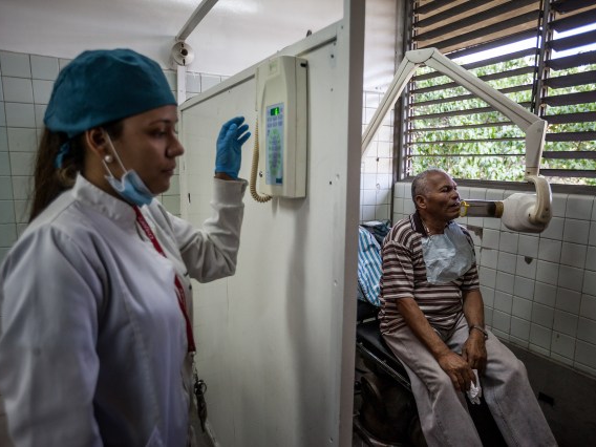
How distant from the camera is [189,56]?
7.54ft

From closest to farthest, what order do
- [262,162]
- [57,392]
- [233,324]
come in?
[57,392], [262,162], [233,324]

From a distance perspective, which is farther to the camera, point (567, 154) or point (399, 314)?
point (567, 154)

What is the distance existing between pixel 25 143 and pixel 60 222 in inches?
69.2

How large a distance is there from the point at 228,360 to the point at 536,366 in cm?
166

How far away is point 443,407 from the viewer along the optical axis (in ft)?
4.46

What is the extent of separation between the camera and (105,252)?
2.41 ft

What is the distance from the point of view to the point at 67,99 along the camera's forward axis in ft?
2.43

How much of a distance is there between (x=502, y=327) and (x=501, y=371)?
0.90 m

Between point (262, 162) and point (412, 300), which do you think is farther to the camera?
point (412, 300)

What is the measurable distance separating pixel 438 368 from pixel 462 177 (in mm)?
1528

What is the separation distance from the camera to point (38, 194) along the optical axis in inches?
32.8

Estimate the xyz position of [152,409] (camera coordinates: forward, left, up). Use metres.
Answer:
(0.78, 0.29, -0.37)

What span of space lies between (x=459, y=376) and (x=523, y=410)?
0.86 feet

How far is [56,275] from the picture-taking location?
0.65 metres

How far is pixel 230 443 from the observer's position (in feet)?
5.31

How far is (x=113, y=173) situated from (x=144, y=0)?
6.33 ft

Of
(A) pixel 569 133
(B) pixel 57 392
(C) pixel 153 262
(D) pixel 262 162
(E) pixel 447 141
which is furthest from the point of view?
(E) pixel 447 141

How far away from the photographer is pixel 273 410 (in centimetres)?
118

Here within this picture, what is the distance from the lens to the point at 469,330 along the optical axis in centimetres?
162

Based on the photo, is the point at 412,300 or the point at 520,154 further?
the point at 520,154

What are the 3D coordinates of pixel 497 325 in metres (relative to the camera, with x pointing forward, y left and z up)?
(2.25, -1.18, -0.61)

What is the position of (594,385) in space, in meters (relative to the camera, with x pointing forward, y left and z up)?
(1.82, -1.43, -0.78)
